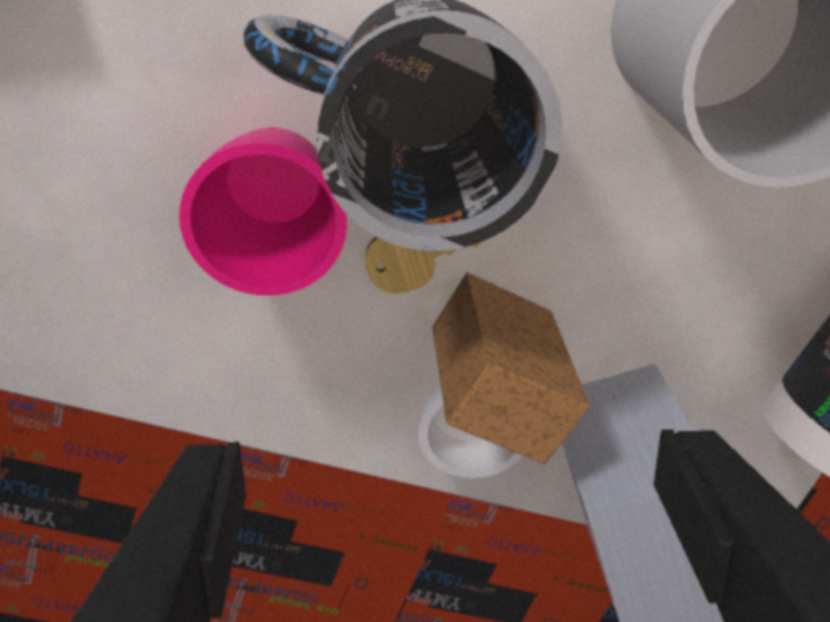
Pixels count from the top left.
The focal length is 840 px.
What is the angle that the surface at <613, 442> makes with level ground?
90 deg
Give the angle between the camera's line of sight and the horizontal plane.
59 deg
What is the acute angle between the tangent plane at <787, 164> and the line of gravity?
0 deg
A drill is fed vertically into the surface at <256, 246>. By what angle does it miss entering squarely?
78 deg
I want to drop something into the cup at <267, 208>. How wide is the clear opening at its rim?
5 cm
